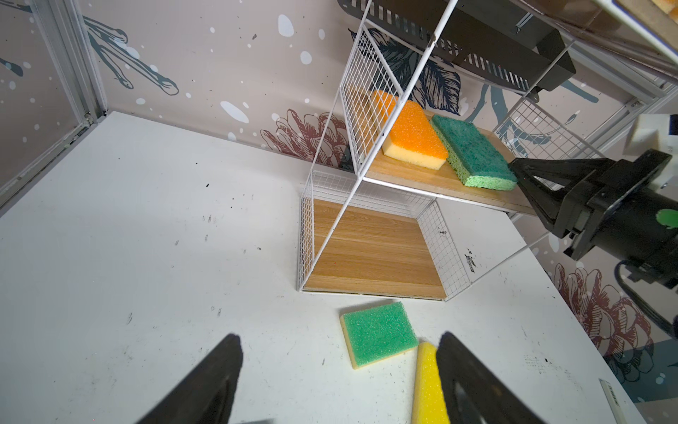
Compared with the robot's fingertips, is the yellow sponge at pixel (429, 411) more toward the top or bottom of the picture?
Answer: The yellow sponge at pixel (429, 411) is nearer the bottom of the picture than the robot's fingertips.
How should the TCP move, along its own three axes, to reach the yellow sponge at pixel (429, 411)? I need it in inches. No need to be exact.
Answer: The hand-frame displacement from the fingertips to the yellow sponge at pixel (429, 411) is 5 inches to the right, 12 inches down and 4 inches forward.
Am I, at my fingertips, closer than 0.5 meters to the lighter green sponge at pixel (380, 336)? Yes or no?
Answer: Yes
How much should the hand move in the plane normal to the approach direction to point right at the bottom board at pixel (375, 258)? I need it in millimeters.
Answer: The alignment correction needed for the bottom board at pixel (375, 258) in the gripper frame is 80 millimeters to the right and 208 millimeters down.
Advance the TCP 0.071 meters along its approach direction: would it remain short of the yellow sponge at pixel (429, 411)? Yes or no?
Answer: Yes
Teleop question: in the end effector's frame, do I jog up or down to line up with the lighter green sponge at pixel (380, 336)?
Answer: For pointing at the lighter green sponge at pixel (380, 336), the required vertical shift in the gripper's frame is down.
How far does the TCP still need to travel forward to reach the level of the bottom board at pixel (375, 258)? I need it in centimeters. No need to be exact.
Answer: Looks like 32 centimeters.
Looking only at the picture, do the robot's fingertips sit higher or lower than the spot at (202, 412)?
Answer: The robot's fingertips are higher in the picture.
